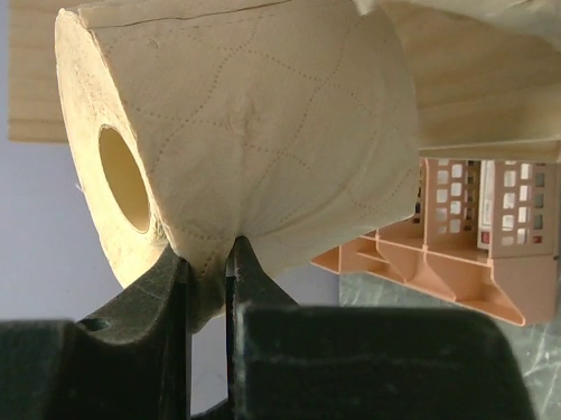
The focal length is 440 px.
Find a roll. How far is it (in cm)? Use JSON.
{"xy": [249, 150], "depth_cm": 13.1}
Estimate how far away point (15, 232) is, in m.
0.63
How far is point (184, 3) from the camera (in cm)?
13.3
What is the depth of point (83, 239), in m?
0.66
